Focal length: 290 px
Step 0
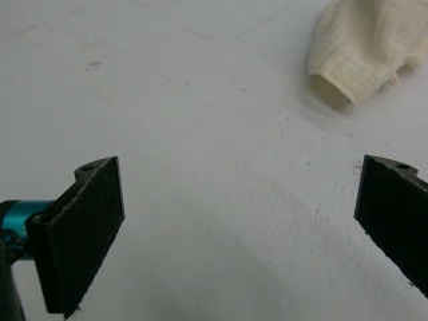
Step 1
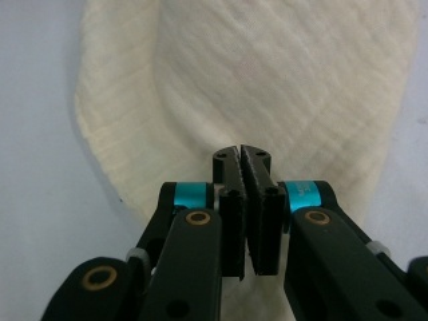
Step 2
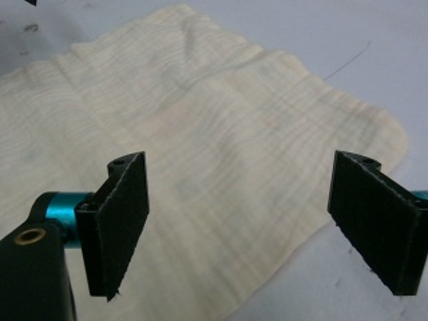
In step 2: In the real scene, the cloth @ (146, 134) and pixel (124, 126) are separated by 2.2 cm, point to point.
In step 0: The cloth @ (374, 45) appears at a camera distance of 20.5 cm.
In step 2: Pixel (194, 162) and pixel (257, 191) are 4.6 cm apart.
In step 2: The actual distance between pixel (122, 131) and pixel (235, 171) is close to 9.3 cm.
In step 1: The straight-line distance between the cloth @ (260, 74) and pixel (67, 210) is 9.3 cm.
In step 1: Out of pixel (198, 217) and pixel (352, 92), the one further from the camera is pixel (352, 92).
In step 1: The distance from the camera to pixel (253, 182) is 7.8 cm.
